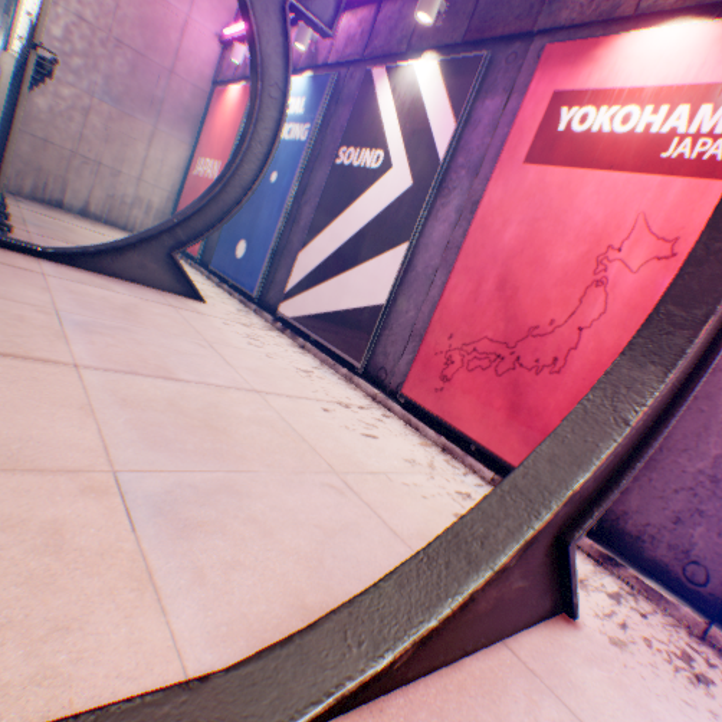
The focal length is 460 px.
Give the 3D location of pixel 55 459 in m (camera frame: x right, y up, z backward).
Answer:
(-1.56, -0.51, -2.50)

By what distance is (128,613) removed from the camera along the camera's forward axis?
1.76 m

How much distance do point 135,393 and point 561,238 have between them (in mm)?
4065

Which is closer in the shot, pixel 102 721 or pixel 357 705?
pixel 102 721

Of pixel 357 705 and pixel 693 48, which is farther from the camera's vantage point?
pixel 693 48

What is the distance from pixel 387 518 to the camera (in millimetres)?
3144

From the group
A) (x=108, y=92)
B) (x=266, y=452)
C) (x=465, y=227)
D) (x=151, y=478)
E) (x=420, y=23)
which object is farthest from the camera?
(x=108, y=92)

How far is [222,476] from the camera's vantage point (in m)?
2.91

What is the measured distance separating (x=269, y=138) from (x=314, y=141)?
129 centimetres

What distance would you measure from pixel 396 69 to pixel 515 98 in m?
2.47

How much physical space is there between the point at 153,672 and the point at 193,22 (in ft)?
51.6

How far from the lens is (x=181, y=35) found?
42.4ft

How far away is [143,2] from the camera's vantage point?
40.2 feet

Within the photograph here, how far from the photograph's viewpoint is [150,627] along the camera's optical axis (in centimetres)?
173

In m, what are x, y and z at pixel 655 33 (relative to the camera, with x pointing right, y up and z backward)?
(2.75, 3.05, -4.11)

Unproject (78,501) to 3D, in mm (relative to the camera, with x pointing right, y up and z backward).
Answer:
(-1304, -655, -2253)

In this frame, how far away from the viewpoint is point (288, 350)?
7034 millimetres

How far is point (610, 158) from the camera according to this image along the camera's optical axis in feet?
13.8

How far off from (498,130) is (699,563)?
496 cm

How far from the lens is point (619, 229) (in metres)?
4.04

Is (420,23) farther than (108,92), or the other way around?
(108,92)

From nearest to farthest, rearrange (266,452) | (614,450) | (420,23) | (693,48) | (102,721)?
(102,721)
(614,450)
(266,452)
(693,48)
(420,23)

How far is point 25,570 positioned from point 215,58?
1525 cm
